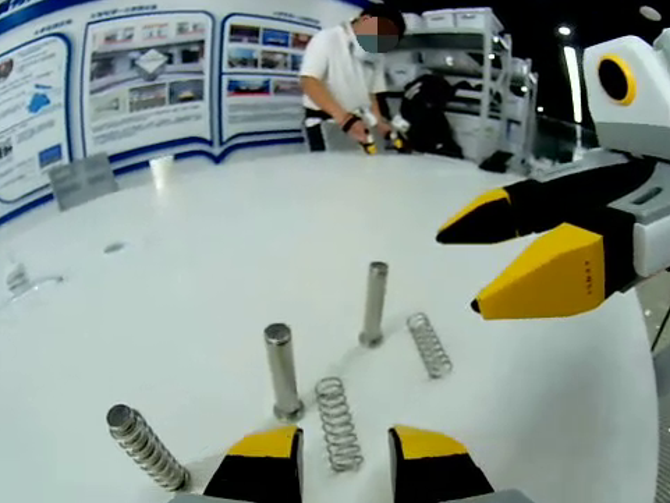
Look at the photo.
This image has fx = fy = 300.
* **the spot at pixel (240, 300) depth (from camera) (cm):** 23.8
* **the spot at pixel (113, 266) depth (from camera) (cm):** 29.3
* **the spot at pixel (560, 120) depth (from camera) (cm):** 331.9
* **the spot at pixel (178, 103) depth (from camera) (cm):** 170.4
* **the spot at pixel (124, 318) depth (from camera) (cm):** 20.6
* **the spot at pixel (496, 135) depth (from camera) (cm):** 216.3
